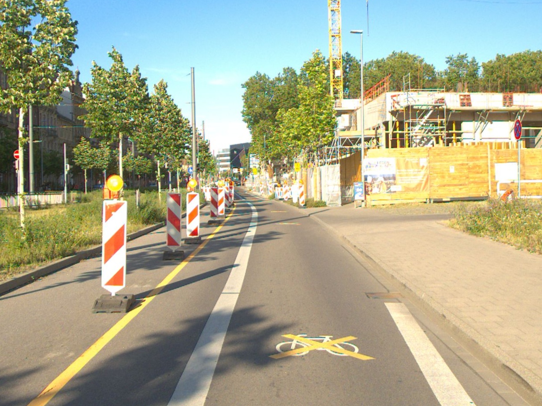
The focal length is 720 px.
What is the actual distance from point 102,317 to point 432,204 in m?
27.6

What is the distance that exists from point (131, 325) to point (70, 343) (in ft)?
3.29

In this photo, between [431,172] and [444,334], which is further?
[431,172]

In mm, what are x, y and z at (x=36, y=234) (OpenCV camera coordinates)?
(-5060, 643, 15683)

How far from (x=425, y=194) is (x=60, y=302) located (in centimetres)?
2850

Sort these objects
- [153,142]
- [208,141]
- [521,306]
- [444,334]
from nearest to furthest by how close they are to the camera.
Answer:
[444,334], [521,306], [153,142], [208,141]

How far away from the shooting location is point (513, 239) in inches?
582

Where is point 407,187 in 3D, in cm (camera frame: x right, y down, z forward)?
(695, -76, 3599)

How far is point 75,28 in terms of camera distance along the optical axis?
608 inches

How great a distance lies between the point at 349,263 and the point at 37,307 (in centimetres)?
635

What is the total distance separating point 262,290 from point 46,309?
3.06 meters

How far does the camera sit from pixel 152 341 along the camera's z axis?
7.18 m

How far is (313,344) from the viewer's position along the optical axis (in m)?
7.17

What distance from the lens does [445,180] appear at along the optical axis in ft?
118

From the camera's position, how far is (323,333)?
7.51 metres

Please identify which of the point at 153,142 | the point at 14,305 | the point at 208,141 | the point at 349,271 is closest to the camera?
the point at 14,305

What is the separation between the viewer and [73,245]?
51.8ft

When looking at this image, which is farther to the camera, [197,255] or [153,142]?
[153,142]

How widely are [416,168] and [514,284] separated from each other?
87.8 ft

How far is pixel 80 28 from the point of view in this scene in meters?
15.5

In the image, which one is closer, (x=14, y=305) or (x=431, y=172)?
(x=14, y=305)

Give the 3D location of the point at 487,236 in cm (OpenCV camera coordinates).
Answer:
(494, 72, 1620)

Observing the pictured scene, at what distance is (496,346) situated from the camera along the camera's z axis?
6379mm
